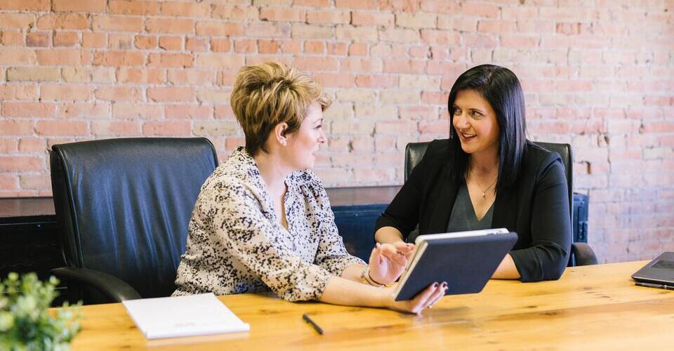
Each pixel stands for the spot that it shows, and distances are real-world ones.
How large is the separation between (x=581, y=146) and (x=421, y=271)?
8.50ft

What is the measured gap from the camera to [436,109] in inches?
140

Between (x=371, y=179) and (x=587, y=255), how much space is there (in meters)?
1.35

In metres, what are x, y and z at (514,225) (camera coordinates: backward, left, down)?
(-2.17, -0.52, 0.15)

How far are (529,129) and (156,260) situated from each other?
85.9 inches

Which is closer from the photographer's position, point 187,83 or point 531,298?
point 531,298

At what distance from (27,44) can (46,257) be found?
2.92 ft

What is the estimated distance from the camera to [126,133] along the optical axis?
10.1 feet

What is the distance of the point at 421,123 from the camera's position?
3.53 metres

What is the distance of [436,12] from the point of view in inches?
138

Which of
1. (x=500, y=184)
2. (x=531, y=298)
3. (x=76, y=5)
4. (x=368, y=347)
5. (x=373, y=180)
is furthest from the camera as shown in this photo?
(x=373, y=180)

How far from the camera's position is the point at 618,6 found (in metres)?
3.82

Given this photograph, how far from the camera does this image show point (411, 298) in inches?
63.5

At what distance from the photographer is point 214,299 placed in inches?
66.6

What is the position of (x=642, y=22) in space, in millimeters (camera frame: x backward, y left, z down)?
(-3883, -1603, -800)

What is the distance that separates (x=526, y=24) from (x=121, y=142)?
2.25m

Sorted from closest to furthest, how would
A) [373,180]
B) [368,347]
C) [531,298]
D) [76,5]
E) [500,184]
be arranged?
[368,347] < [531,298] < [500,184] < [76,5] < [373,180]

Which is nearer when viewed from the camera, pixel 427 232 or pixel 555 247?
pixel 555 247

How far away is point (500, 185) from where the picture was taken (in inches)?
87.1

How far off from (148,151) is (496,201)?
1.06m

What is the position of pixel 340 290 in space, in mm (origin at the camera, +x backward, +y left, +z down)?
(-1676, -7, 261)

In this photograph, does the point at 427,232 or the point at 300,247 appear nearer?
the point at 300,247

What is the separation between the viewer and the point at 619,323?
1.60m
